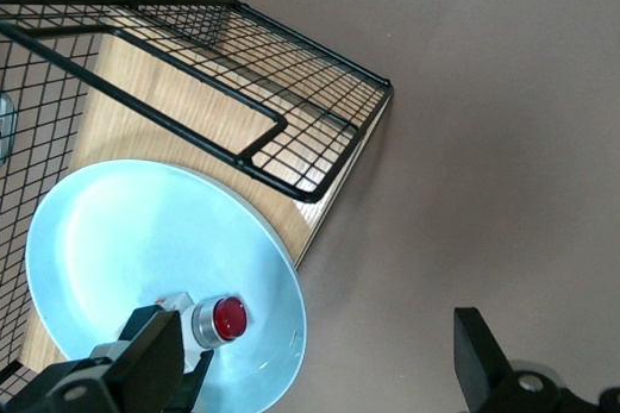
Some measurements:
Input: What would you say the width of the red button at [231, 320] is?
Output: 1.9 centimetres
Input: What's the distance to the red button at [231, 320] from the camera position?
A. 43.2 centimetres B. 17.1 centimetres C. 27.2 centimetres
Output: C
